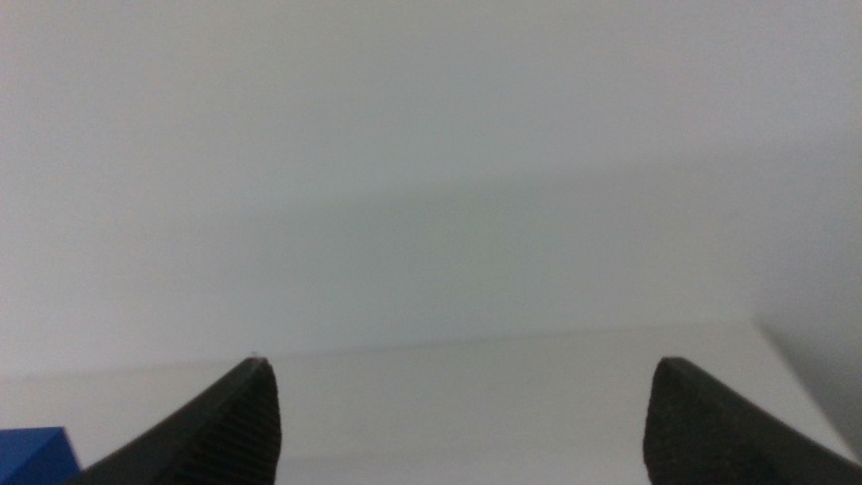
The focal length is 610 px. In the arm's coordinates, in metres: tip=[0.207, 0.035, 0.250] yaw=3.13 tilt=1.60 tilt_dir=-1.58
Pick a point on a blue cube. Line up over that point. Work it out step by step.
Blue cube: pixel (32, 449)
Spot straight below the gripper: below the picture
Error right in the picture ≈ -0.245 m
Error up in the picture ≈ 0.180 m
Picture right, in the arm's axes = (cos(yaw), sin(yaw)) = (cos(3.13), sin(3.13)) = (-1.000, 0.012)
Picture up, in the arm's axes = (-sin(yaw), cos(yaw)) = (-0.012, -1.000)
Move = error right × picture right + error up × picture up = -0.245 × (-1.000, 0.012) + 0.180 × (-0.012, -1.000) = (0.243, -0.183) m
New position = tip + move = (0.207, 0.035) + (0.243, -0.183) = (0.450, -0.148) m
Length of the move = √(0.243² + (-0.183)²) = 0.304 m
Lined up before moving (within 0.02 m)? 0.304 ≥ 0.02, so no
